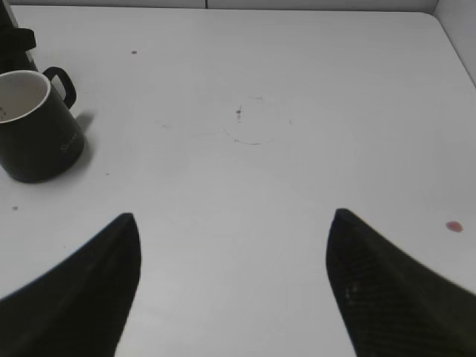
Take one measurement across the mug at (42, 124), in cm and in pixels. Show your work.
Actual span ≈ 11.4 cm
Edges: (42, 74), (42, 181)
Apparent span = 181 − 74 = 107 px
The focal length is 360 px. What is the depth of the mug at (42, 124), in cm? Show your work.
Distance = focal length × actual span / apparent span = 360 × 11.4 / 107 = 38.4 cm
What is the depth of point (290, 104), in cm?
47.6
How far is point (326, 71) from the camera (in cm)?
51.8
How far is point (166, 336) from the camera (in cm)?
30.4
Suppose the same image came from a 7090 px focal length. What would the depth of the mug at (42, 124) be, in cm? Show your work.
Distance = focal length × actual span / apparent span = 7090 × 11.4 / 107 = 755.4 cm
